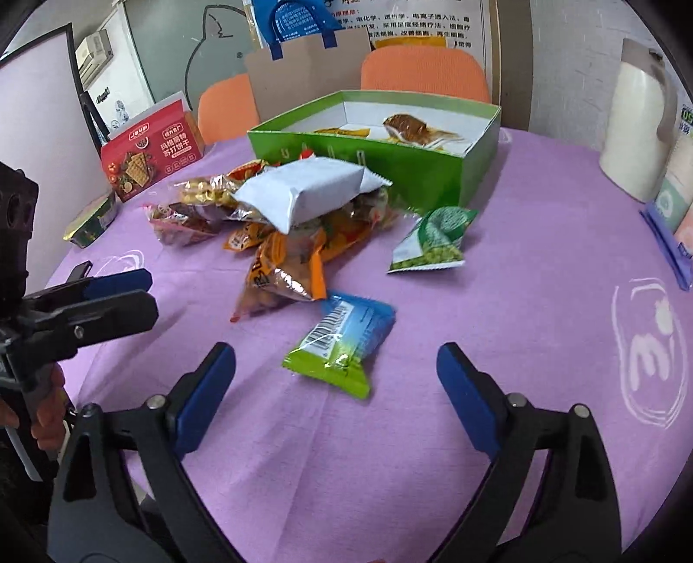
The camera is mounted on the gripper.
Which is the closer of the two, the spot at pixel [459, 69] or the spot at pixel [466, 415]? The spot at pixel [466, 415]
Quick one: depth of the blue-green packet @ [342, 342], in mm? Around 137 millimetres
